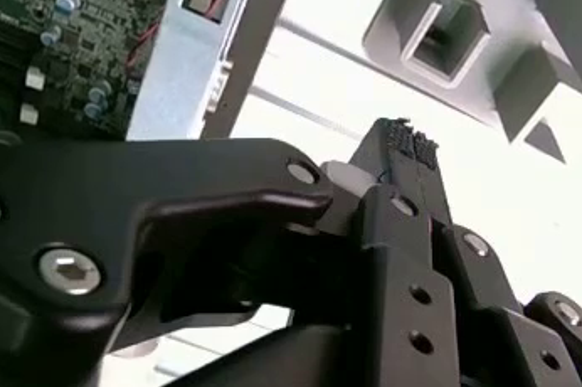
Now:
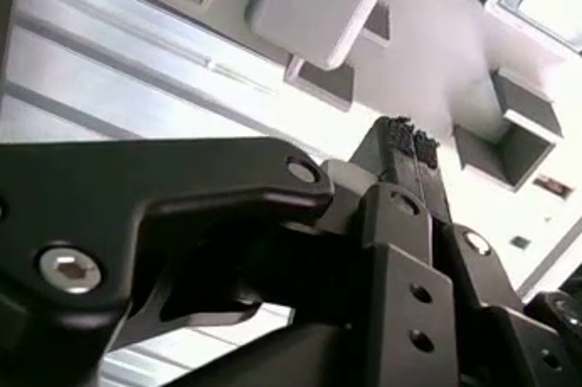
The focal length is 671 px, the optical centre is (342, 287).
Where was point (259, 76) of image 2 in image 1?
[459, 133]
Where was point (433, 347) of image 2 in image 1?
on the gripper
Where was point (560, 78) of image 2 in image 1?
out of view
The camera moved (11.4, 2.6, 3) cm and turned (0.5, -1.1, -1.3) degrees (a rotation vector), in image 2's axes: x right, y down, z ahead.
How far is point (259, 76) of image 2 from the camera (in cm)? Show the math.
Match in image 1: (459, 133)
Lens distortion: small
Without the rotation = (459, 133) rotated by (-0.5, 1.1, 1.3) degrees = (475, 141)
Parallax in x = 475 - 259 = 216 px
Pixels from centre = 475 - 342 = 133 px
Depth = (focal length * move right - pixels from centre * move ahead) / parallax = (671 * 11.4 - 133 * 3) / 216 = (7649.4 - 399) / 216 = 7250.4 / 216 = 33.6 cm
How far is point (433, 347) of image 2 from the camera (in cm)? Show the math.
Match in image 1: it moves with the camera, so can't triangulate
Estimated depth ≈ 9.3 cm
